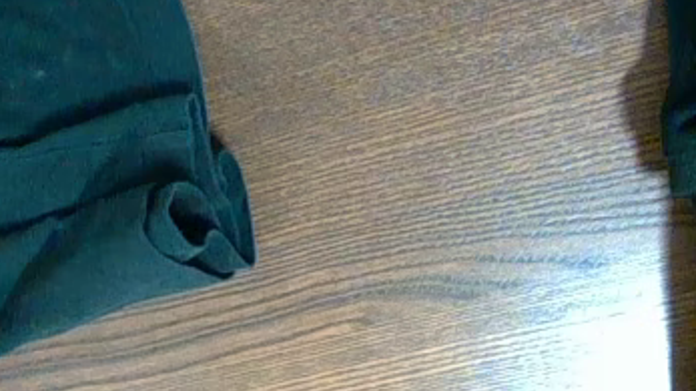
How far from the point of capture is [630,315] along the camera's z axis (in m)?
0.268

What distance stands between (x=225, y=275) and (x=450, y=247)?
94 mm

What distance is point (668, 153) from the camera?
0.800 feet

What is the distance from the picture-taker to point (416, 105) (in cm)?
26.3

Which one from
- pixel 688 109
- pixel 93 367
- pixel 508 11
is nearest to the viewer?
pixel 688 109

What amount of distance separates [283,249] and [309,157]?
40 millimetres

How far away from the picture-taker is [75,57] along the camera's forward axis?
264 millimetres

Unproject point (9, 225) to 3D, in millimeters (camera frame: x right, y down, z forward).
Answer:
(-147, 13, 273)

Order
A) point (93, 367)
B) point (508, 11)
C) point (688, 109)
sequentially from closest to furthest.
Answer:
point (688, 109)
point (508, 11)
point (93, 367)

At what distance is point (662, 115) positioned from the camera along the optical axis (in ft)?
0.804

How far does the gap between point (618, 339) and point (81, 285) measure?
223 mm

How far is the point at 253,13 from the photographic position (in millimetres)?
261

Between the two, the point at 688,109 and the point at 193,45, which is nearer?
the point at 688,109

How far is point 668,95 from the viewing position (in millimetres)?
246

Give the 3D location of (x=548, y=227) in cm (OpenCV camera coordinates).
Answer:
(8.0, 1.3, 26.5)

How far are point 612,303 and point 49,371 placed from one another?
0.807 feet

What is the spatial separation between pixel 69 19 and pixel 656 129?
237mm

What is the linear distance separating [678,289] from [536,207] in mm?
66

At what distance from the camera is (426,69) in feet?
0.856

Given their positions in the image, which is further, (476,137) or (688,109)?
(476,137)

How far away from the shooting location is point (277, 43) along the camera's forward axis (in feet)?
0.861

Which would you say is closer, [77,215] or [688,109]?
[688,109]

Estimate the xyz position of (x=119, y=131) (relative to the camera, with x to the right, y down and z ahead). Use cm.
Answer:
(-9.4, -2.6, 26.4)
